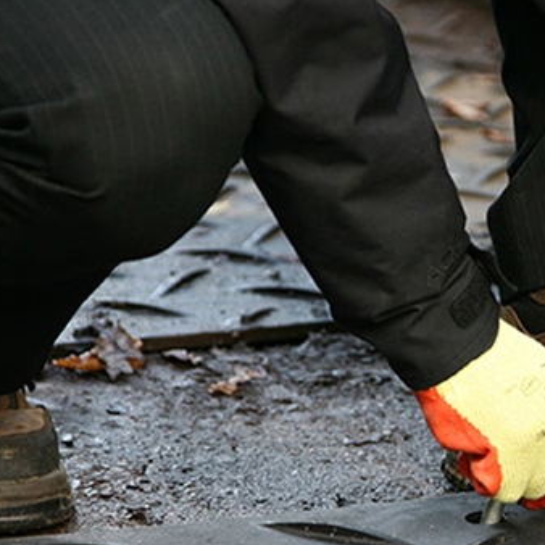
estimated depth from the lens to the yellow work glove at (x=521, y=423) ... 5.4 feet
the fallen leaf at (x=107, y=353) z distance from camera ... 7.1 feet
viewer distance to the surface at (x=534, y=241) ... 6.2 feet
